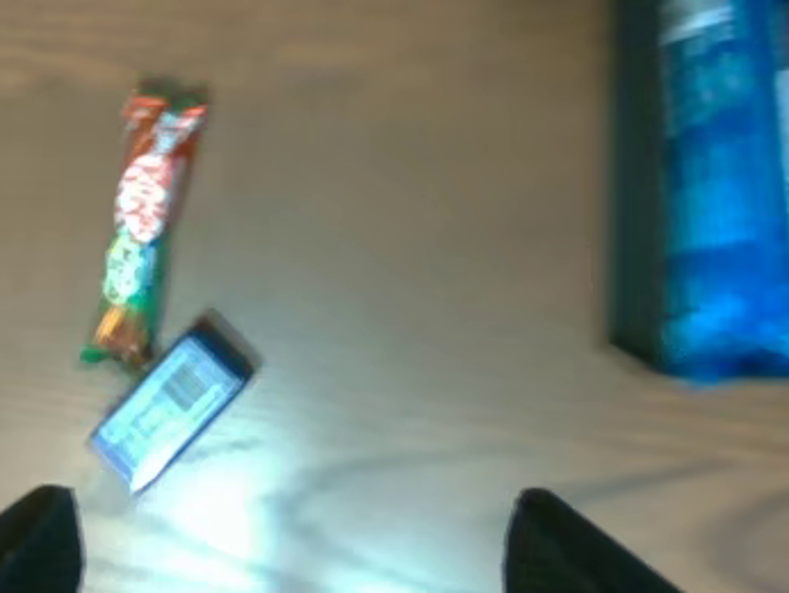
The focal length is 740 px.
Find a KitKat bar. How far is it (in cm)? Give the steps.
Position in the image: (167, 110)
Edge pixels: (109, 358), (172, 80)
Size in pixels = √((172 − 109)² + (358 − 80)²) = 285 px
Actual size ≈ 14.4 cm
Distance = focal length × actual size ÷ size in pixels = 740 × 14.4 ÷ 285 = 37.4 cm
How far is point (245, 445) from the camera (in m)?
0.379
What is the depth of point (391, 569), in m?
0.371
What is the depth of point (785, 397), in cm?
34.0
